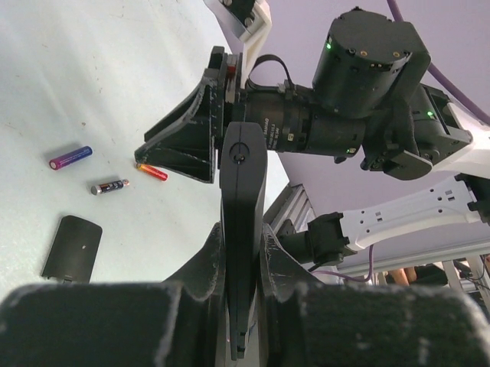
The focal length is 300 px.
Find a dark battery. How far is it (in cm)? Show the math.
Pixel: (111, 186)
Endpoints: (91, 191), (129, 182)
Size in pixels = √((129 − 91)² + (191 − 182)²) = 39 px
True size ≈ 4.2 cm
Distance = focal length × true size ÷ size in pixels = 300 × 4.2 ÷ 39 = 32.3 cm
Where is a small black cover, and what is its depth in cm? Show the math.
Pixel: (70, 261)
Endpoints: (53, 245), (95, 257)
Size in pixels = √((95 − 53)² + (257 − 245)²) = 44 px
True size ≈ 3.6 cm
Distance = focal length × true size ÷ size in pixels = 300 × 3.6 ÷ 44 = 24.5 cm
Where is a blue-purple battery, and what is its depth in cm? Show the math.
Pixel: (60, 162)
Endpoints: (50, 166), (90, 148)
Size in pixels = √((90 − 50)² + (166 − 148)²) = 44 px
True size ≈ 4.2 cm
Distance = focal length × true size ÷ size in pixels = 300 × 4.2 ÷ 44 = 28.6 cm
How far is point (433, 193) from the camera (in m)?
0.442
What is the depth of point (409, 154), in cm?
24.4
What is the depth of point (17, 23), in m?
0.289
